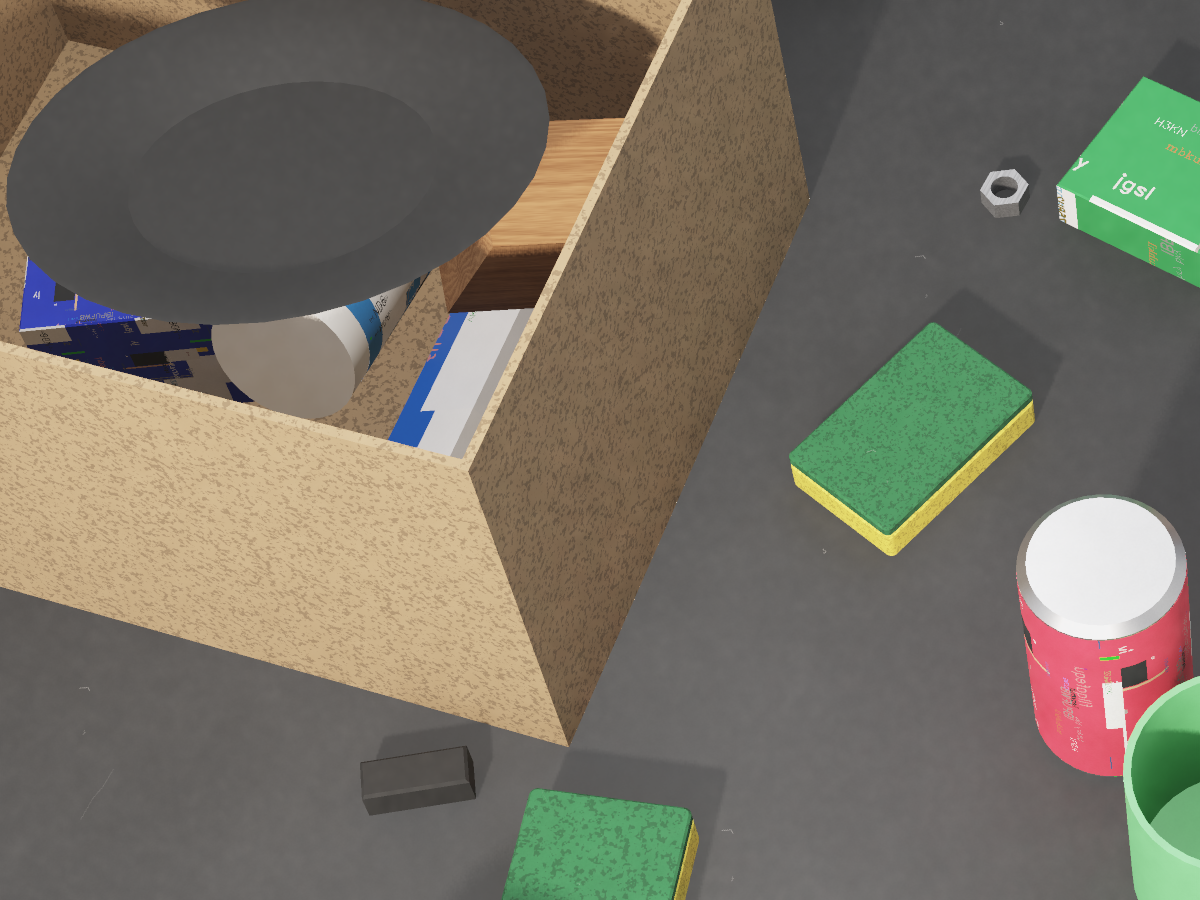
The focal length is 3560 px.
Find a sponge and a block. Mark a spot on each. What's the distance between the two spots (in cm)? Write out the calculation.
Sponge: pixel (912, 438), depth ~ 154.8 cm
Block: pixel (417, 780), depth ~ 150.3 cm
Gap in the image plane ~ 25.7 cm
Depth gap = 154.8 - 150.3 = 4.5 cm
Distance = sqrt(gap in the image plane**2 + depth gap**2) = sqrt(25.7**2 + 4.5**2) = 26.1 cm
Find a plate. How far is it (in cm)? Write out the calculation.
Pixel: (277, 159)
Edges: (12, 162), (539, 162)
Size in pixels = 539 - 12 = 527 px
Physical size ~ 22.8 cm
Distance from the camera = focal length * physical size / size in pixels = 3560 * 22.8 / 527 = 154.0 cm
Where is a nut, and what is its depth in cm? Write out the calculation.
Pixel: (1005, 183)
Edges: (981, 196), (1028, 190)
Size in pixels = sqrt((1028 - 981)**2 + (196 - 190)**2) = 47 px
Physical size ~ 2.2 cm
Distance from the camera = focal length * physical size / size in pixels = 3560 * 2.2 / 47 = 166.6 cm
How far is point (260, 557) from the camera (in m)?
1.478
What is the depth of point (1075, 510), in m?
1.400
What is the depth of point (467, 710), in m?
1.529
